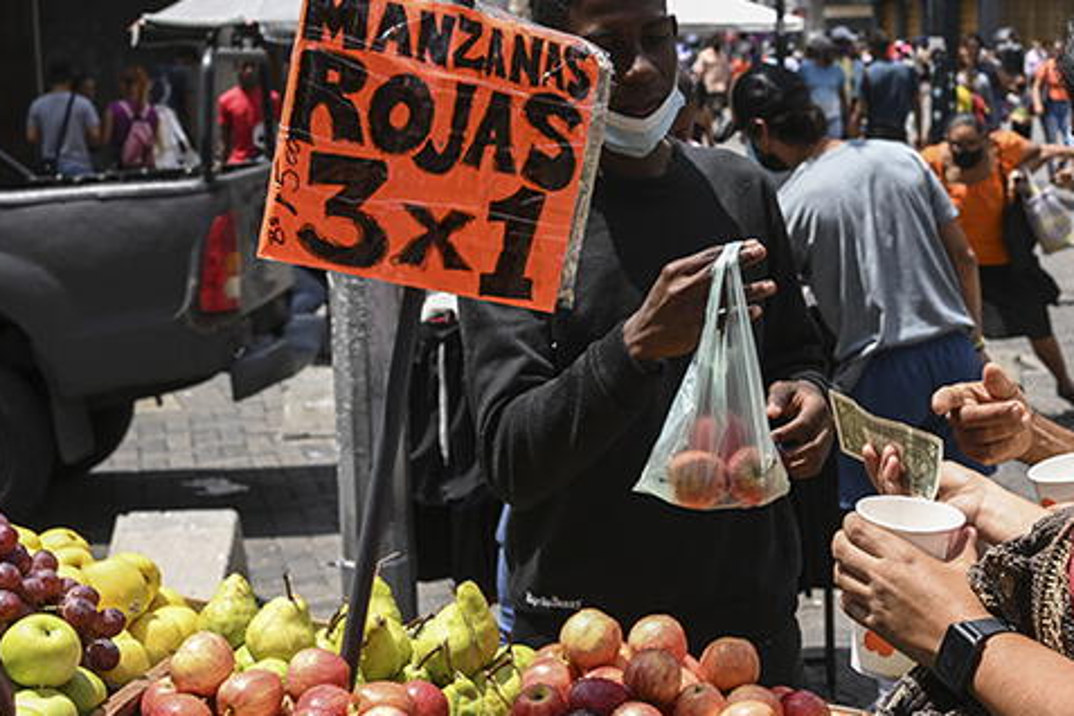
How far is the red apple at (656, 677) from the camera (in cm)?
272.1
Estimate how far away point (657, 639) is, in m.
2.850
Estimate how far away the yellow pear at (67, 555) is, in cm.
322.1
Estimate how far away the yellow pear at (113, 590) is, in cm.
310.9
